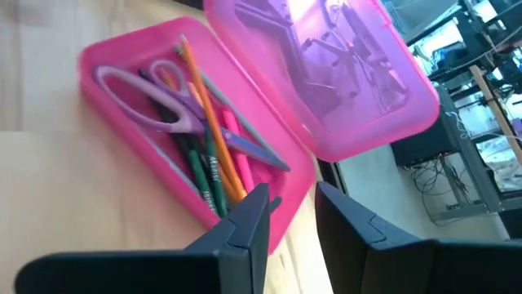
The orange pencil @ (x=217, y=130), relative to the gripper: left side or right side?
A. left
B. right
A.
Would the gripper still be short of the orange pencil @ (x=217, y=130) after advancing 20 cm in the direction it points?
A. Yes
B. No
B.
